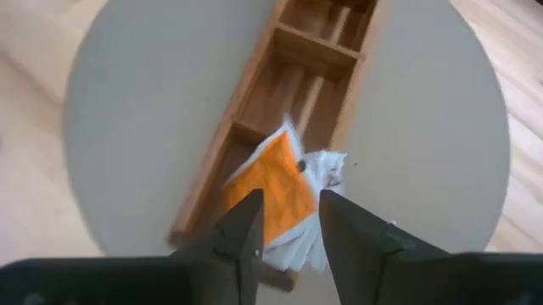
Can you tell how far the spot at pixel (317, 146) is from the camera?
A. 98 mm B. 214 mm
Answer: B
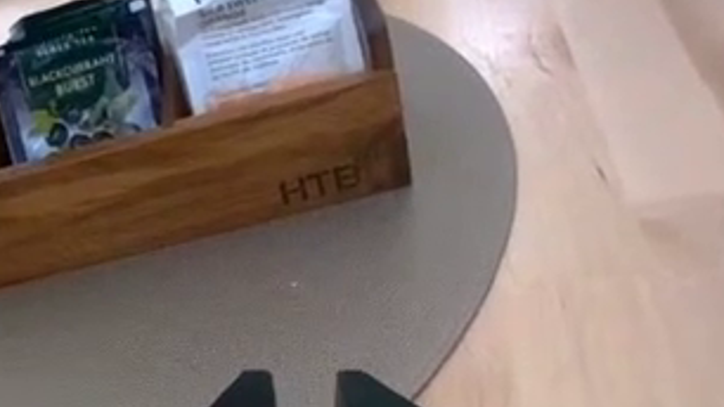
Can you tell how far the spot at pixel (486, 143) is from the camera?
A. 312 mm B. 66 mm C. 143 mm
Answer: A
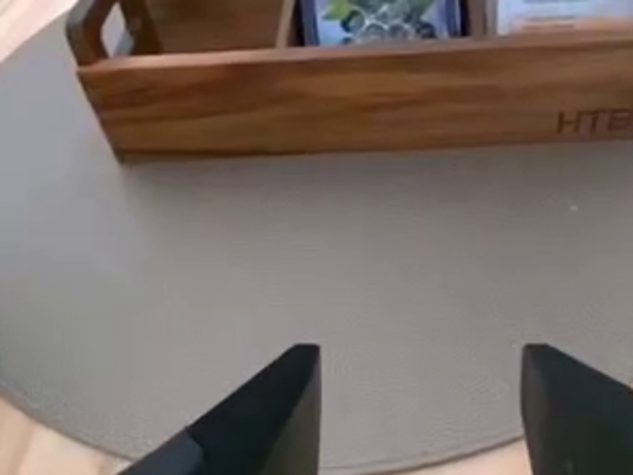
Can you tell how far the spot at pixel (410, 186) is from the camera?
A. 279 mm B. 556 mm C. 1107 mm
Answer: A
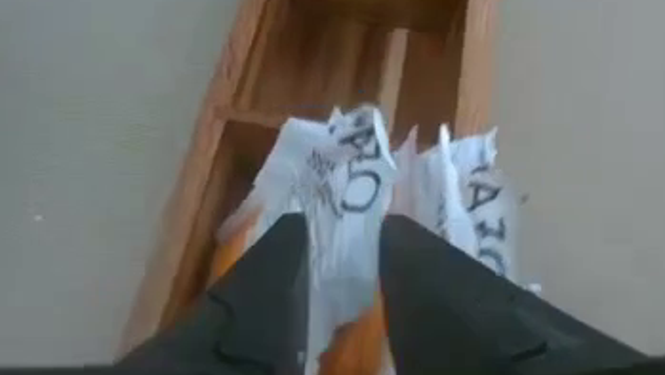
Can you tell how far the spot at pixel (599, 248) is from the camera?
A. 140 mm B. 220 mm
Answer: B
